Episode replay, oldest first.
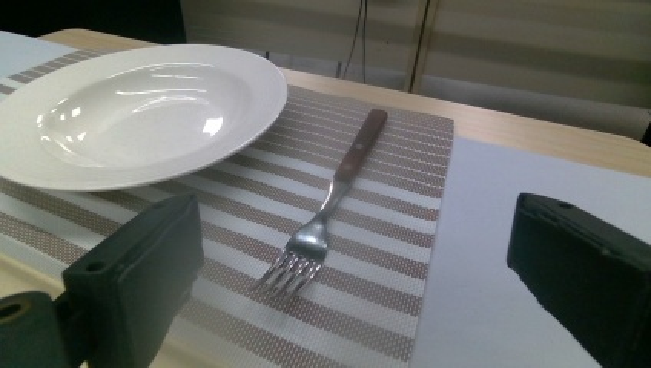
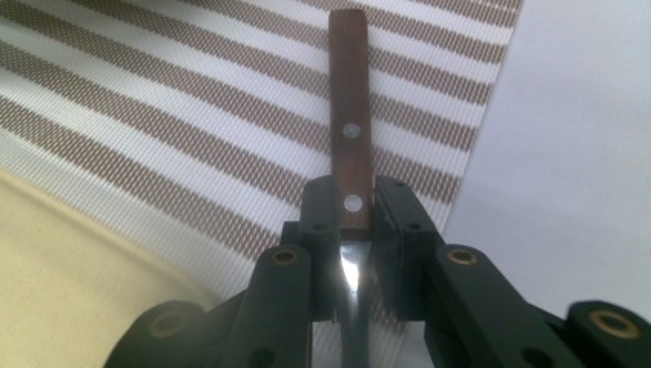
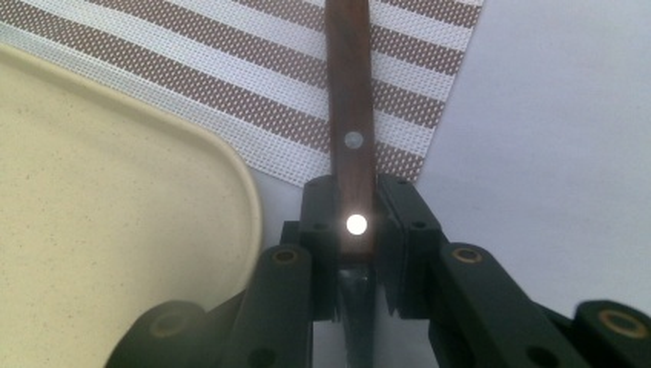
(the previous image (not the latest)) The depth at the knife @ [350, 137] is 9.8 cm.
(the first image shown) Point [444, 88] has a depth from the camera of 136.8 cm.
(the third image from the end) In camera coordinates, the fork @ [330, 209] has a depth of 21.6 cm.
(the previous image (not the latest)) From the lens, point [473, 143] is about 12.2 cm away.
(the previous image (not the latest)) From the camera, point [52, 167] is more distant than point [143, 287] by 2.2 cm.
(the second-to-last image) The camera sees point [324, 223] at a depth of 7.3 cm.
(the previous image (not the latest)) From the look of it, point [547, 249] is 10.7 cm from the camera.
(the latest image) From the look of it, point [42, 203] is 11.1 cm from the camera.
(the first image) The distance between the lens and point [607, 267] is 6.5 cm.
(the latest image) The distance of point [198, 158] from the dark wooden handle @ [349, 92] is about 5.4 cm.
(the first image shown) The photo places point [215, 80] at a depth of 30.5 cm.
